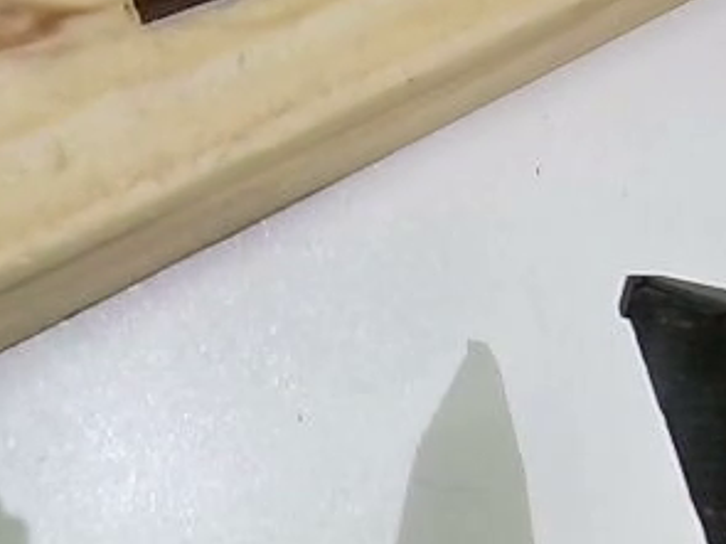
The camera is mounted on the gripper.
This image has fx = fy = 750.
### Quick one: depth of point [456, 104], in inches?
5.1 in

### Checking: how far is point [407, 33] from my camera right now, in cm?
10.8 cm

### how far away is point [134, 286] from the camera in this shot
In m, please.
0.107 m

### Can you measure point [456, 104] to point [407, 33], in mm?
24 mm

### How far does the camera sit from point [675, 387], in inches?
3.7 in

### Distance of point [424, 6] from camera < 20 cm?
yep

